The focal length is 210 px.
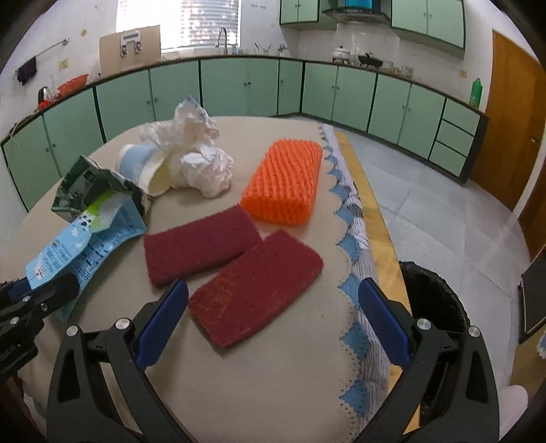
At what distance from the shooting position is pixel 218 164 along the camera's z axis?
7.25 inches

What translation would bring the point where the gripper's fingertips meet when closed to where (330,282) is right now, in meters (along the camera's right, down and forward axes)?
(0.036, 0.004, 0.003)

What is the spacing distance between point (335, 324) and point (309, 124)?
1.256ft

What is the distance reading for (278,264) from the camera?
0.423 feet

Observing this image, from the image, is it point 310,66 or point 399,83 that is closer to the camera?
point 399,83

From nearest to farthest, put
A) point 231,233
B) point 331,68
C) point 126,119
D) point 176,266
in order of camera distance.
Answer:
point 176,266, point 231,233, point 126,119, point 331,68

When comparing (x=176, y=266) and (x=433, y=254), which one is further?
(x=433, y=254)

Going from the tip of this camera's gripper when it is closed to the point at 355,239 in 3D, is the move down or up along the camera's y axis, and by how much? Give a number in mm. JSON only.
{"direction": "up", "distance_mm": 23}

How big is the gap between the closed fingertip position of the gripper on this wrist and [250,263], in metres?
0.019

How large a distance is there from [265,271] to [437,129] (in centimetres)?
212.1

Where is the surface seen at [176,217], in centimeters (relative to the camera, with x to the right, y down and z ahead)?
(-8.9, -0.4, 17.5)

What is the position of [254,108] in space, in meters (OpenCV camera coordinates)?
(-0.209, -1.164, 1.893)

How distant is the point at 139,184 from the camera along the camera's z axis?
6.48 inches

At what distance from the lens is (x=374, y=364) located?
8.9 centimetres

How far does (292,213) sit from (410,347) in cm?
12.5

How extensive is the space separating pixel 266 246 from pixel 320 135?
0.904ft

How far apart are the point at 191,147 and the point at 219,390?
195 millimetres

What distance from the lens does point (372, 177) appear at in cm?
128.8

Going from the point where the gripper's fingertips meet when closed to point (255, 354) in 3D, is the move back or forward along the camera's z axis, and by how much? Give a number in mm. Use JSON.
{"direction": "back", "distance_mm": 33}

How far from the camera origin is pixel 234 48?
5.691 feet

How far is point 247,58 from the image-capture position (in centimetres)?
148.3

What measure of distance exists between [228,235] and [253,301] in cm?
5.2

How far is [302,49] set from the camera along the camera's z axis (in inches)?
88.94

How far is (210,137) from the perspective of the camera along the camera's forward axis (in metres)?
0.183

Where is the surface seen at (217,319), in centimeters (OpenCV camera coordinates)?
(-3.0, 5.2, 9.9)

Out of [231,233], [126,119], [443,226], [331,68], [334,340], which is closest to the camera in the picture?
[334,340]

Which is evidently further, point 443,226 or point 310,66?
point 310,66
